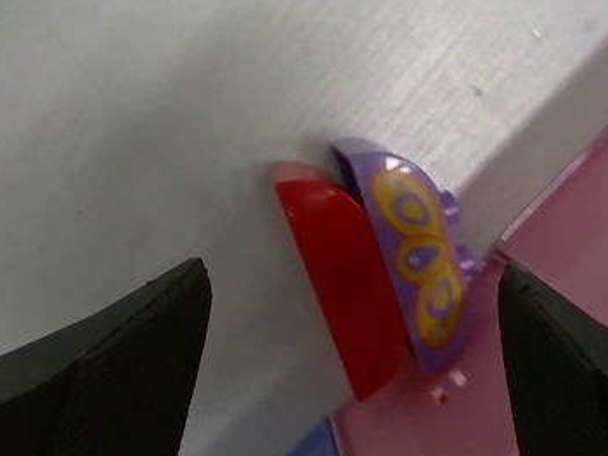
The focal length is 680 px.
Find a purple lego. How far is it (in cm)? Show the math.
Position in the image: (416, 215)
Endpoints: (382, 148), (462, 344)
Span in pixels = √((462 − 382)² + (344 − 148)²) = 212 px
Actual span ≈ 5.8 cm
Distance = focal length × actual span / span in pixels = 680 × 5.8 / 212 = 18.6 cm
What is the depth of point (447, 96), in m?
0.203
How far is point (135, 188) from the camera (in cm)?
19.0
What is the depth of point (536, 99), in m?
0.209
